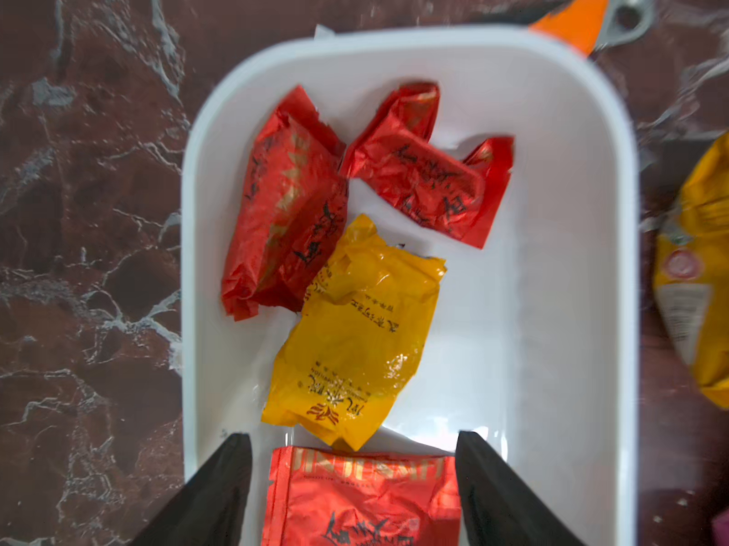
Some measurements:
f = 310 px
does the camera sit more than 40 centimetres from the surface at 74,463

Nope.

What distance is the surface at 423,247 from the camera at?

17.4 centimetres.

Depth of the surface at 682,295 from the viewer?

15.2 centimetres.

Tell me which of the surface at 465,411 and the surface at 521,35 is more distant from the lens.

The surface at 465,411.

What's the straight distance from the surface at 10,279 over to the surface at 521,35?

31.1 centimetres.

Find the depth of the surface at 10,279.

19.2 centimetres.

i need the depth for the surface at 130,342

18.8 centimetres.

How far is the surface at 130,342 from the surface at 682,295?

30.3 centimetres.

